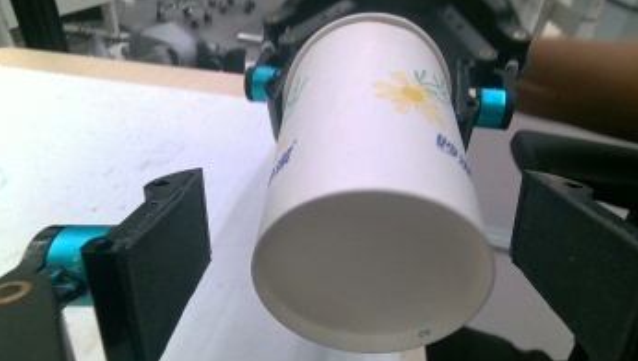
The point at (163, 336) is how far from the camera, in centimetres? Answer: From the viewpoint of this photo, the point at (163, 336) is 8 cm away.
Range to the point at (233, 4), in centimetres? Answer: The point at (233, 4) is at a depth of 344 cm.
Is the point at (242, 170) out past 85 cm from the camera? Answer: no
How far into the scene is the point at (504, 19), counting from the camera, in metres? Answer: The point at (504, 19) appears at a camera distance of 0.18 m.
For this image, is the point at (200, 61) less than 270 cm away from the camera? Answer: yes
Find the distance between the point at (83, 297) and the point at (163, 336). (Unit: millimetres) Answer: The point at (83, 297) and the point at (163, 336) are 17 mm apart.
